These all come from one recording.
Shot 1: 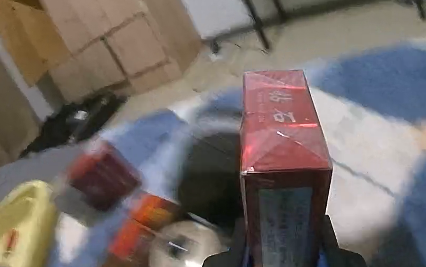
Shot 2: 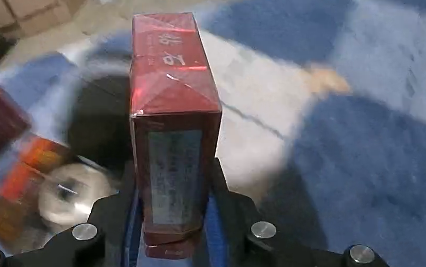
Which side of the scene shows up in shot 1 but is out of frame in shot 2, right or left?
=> left
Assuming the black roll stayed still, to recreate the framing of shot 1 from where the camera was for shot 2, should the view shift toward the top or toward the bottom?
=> toward the top
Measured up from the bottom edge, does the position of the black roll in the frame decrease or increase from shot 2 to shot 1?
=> decrease
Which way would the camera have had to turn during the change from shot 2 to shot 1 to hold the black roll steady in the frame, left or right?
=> right
